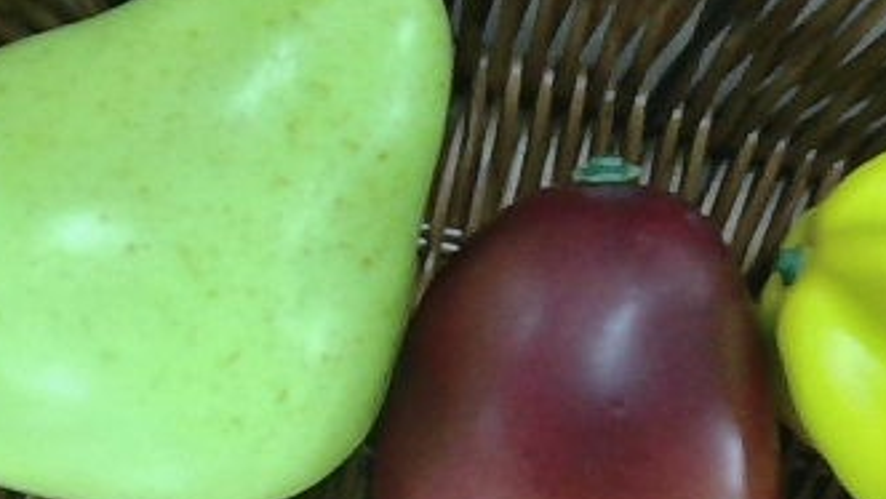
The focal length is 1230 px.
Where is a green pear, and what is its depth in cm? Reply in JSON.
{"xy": [126, 246], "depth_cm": 15.1}
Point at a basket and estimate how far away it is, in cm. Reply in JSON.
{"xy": [705, 28], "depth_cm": 19.7}
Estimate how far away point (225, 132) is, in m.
0.156
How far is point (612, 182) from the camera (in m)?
0.189
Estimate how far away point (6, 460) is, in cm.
15.8
